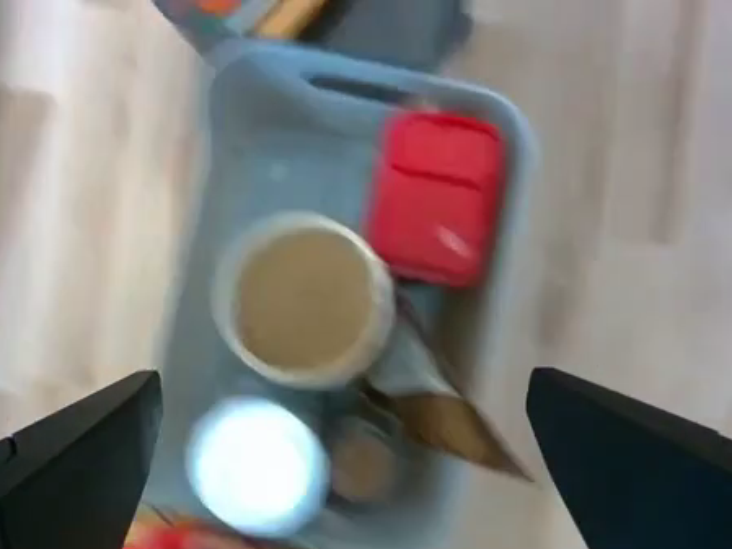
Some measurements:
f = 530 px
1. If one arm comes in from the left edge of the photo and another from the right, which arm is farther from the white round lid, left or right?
right
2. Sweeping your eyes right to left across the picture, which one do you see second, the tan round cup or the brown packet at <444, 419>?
the tan round cup
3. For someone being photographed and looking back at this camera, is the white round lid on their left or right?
right
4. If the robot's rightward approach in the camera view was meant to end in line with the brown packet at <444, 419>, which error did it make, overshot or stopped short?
stopped short
